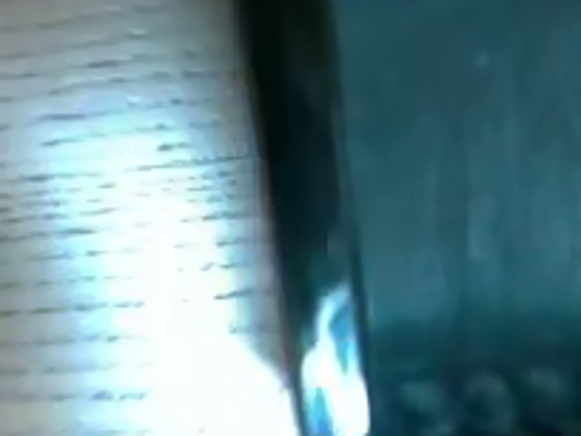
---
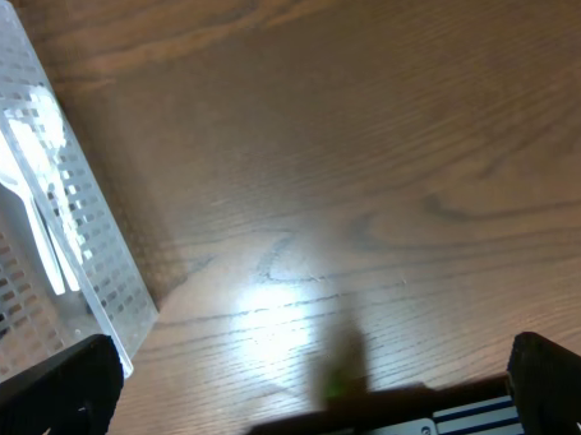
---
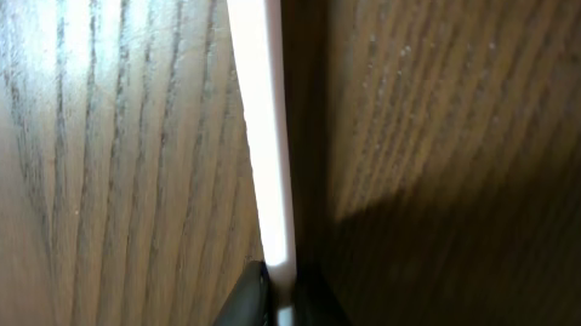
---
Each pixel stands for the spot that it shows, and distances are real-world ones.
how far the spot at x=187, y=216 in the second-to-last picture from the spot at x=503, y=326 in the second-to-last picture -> About 32.3 cm.
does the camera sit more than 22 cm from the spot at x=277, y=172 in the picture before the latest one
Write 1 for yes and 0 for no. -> 1
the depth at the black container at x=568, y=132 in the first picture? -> About 18.5 cm.
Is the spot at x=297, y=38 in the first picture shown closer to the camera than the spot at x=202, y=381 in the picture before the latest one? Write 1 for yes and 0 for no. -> 1
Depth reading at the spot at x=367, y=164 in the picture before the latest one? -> About 37.0 cm.
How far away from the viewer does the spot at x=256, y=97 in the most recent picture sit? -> About 8.0 cm.
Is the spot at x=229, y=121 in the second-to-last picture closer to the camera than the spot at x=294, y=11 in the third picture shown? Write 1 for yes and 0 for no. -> 0
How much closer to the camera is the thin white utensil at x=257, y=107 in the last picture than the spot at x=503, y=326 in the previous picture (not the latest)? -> 31.2 cm.
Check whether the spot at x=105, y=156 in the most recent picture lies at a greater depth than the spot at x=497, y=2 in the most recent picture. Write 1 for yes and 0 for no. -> 1
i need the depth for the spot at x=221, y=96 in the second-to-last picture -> About 36.9 cm.
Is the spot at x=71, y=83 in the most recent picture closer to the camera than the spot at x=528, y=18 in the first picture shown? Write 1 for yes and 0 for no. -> 1
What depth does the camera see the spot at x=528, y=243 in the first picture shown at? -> About 19.5 cm.
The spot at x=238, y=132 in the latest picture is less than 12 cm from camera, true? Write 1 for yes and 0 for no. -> 1
